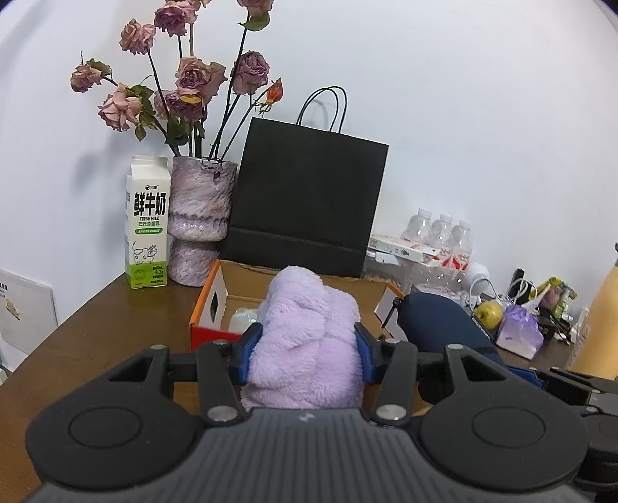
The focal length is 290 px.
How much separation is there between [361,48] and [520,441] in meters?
0.69

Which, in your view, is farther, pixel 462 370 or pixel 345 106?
pixel 345 106

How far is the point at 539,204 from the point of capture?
2.128 ft

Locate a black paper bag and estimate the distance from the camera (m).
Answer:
(309, 201), 0.493 m

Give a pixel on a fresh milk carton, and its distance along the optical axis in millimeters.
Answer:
[147,224], 431 millimeters

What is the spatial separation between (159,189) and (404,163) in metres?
0.50

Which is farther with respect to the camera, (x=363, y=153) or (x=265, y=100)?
(x=363, y=153)

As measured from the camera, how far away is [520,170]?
2.021ft

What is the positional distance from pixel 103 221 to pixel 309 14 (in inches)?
26.70

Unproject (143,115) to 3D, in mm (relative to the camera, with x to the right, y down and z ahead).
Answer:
(-267, -231, 371)

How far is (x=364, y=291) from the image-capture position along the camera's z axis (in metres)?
0.54

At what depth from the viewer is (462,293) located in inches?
25.42

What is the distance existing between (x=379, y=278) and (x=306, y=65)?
0.47 meters

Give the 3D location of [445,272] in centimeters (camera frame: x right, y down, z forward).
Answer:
(32.3, 3.4, 62.2)

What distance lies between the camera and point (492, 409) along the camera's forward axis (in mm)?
52

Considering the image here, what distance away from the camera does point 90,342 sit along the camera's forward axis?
0.925ft

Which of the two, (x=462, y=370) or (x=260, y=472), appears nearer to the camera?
(x=260, y=472)

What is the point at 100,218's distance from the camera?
22.13 inches

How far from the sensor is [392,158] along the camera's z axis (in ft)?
1.94
